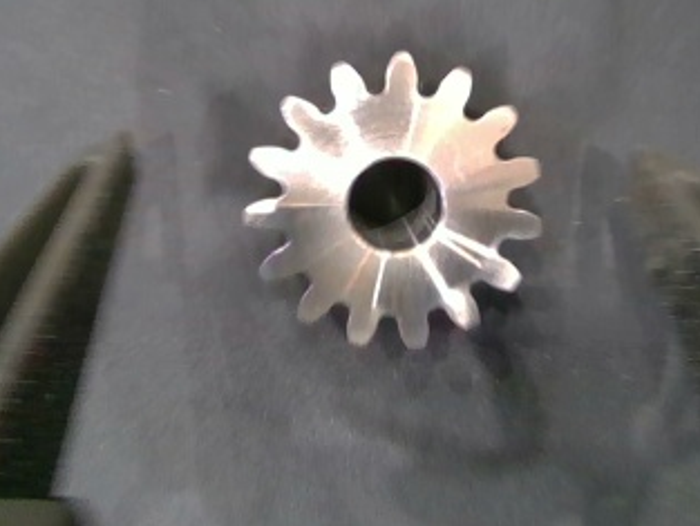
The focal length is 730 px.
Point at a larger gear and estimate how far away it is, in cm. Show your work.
Pixel: (367, 229)
Endpoints: (385, 314), (405, 53)
Size in the image = √((405 − 385)² + (314 − 53)²) = 262 px
Real size ≈ 4.4 cm
Distance from the camera = focal length × real size / size in the image = 730 × 4.4 / 262 = 12.3 cm
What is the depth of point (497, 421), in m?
0.160
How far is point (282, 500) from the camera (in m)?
0.163
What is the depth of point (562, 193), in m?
0.152
